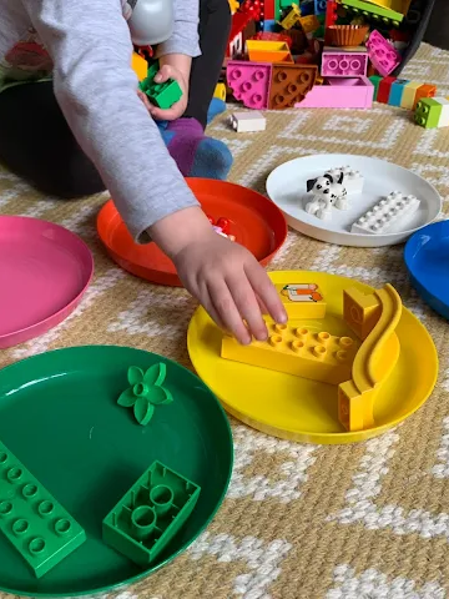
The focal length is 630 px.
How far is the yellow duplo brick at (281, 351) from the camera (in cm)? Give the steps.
Edges: (222, 337), (352, 366)
True span ≈ 11.2 cm
Span in pixels = √((352 - 222)² + (366 - 337)²) = 133 px
Distance from the camera = focal length · true span / span in pixels = 630 · 11.2 / 133 = 53.1 cm
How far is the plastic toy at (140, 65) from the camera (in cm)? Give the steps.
Edges: (139, 54), (139, 82)
True span ≈ 4.0 cm
Span in pixels = 82 - 54 = 28 px
Distance from the camera = focal length · true span / span in pixels = 630 · 4.0 / 28 = 90.0 cm
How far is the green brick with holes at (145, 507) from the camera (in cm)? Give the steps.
Edges: (181, 475), (117, 552)
True span ≈ 6.3 cm
Span in pixels = √((181 - 117)² + (552 - 475)²) = 100 px
Distance from the camera = focal length · true span / span in pixels = 630 · 6.3 / 100 = 39.7 cm
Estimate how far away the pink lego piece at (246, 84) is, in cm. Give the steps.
Edges: (249, 61), (249, 108)
True span ≈ 8.1 cm
Span in pixels = 108 - 61 = 47 px
Distance from the camera = focal length · true span / span in pixels = 630 · 8.1 / 47 = 108.6 cm
